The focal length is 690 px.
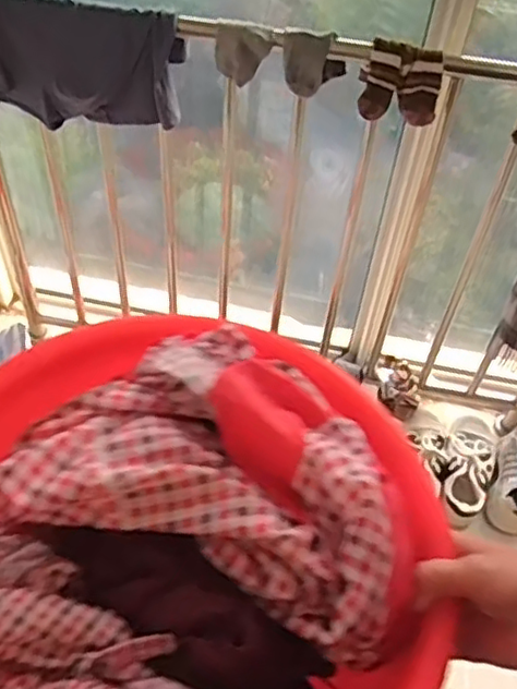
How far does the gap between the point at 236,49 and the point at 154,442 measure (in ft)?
2.598

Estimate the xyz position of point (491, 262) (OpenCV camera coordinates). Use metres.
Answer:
(0.563, -0.200, 1.652)

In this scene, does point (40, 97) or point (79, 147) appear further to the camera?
point (79, 147)

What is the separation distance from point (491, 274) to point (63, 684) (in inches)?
57.80

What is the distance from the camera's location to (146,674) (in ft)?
1.311

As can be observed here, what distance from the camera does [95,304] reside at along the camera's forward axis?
5.472 ft

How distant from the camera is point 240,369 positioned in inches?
17.81

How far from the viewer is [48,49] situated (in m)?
1.086

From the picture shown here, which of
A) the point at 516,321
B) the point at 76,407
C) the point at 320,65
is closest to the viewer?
the point at 76,407

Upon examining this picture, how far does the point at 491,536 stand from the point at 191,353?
1.194m

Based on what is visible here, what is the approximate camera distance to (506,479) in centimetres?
149.2

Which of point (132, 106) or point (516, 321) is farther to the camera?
point (516, 321)

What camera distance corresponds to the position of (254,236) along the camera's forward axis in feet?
5.717

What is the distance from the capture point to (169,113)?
1.120 meters

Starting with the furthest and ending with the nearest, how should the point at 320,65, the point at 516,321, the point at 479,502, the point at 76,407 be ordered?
the point at 479,502, the point at 516,321, the point at 320,65, the point at 76,407

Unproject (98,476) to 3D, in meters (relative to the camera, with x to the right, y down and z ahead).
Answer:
(-0.092, 0.076, 0.403)

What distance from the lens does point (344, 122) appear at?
5.862 ft

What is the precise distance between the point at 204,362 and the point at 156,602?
0.504 feet

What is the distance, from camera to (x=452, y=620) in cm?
42.8

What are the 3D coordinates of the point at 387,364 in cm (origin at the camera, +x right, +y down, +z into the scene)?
(29.8, 4.5, 159.2)

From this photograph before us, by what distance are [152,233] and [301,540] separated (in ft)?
5.305

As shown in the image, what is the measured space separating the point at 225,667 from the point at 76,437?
0.157m

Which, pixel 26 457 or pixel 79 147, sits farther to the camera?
pixel 79 147
